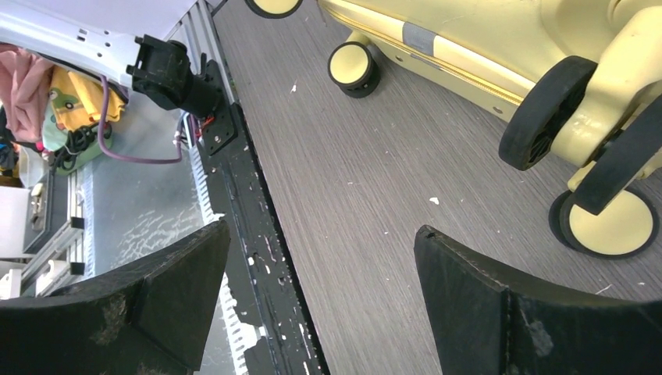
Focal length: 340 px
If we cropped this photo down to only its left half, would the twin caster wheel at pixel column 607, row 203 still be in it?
no
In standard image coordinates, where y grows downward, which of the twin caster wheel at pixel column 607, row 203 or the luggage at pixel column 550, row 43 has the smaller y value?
the luggage
